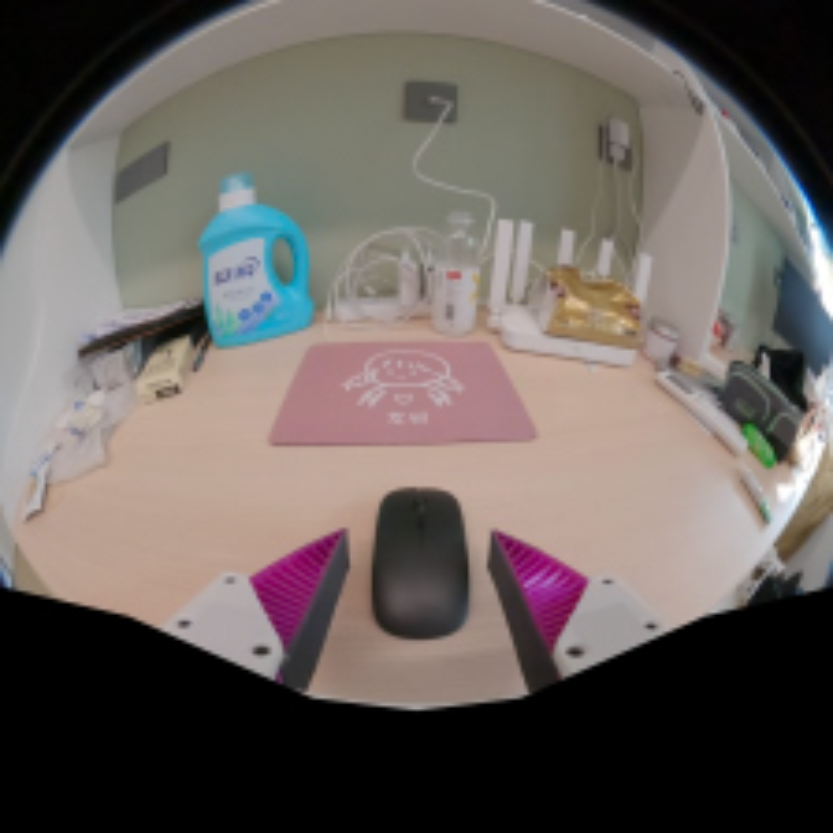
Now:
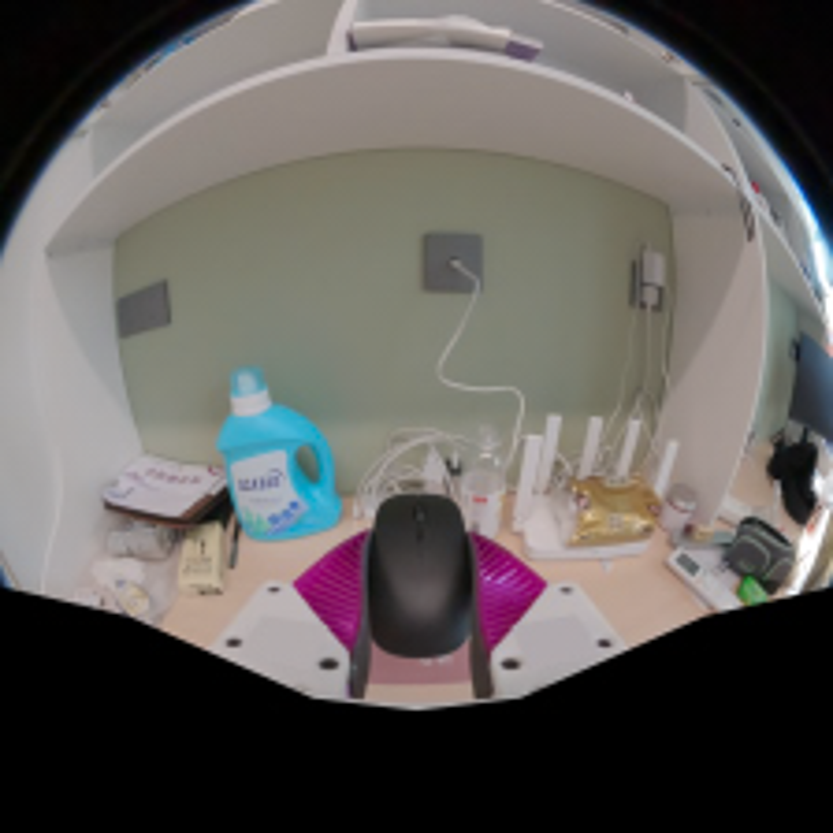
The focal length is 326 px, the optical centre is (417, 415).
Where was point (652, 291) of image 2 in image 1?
[619, 150]
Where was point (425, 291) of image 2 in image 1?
[405, 121]
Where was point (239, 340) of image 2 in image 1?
[230, 170]
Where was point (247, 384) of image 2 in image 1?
[235, 185]
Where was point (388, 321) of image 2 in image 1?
[370, 141]
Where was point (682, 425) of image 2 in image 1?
[657, 269]
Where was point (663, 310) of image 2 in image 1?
[631, 169]
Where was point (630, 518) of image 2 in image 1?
[611, 315]
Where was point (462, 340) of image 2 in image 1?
[438, 157]
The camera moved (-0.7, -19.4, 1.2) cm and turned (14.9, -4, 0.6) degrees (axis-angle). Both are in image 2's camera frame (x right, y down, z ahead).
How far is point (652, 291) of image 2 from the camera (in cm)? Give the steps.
Match in image 1: (619, 150)
Lens distortion: too large to triangulate
Depth by eye ≈ 43.8 cm
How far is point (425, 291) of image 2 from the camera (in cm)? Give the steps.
Match in image 1: (405, 121)
Lens distortion: too large to triangulate
Depth by eye ≈ 46.5 cm
